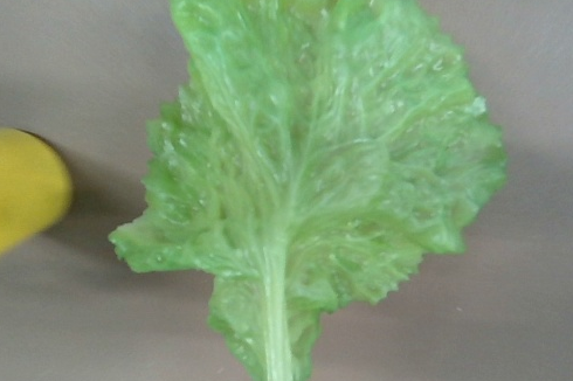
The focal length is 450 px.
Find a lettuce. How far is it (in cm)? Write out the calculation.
Position in the image: (326, 146)
Edge pixels: (181, 269), (413, 0)
Apparent span = sqrt((413 - 181)^2 + (269 - 0)^2) = 355 px
Real span ≈ 10.7 cm
Distance = focal length * real span / apparent span = 450 * 10.7 / 355 = 13.6 cm
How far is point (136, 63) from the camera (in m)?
0.19
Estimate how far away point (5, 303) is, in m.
0.24
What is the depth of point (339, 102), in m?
0.13
